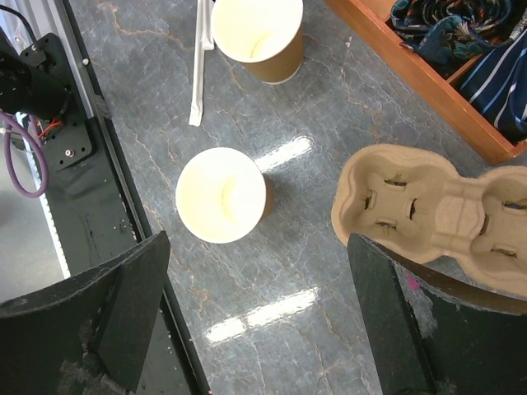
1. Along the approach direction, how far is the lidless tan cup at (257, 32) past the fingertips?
Approximately 306 mm.
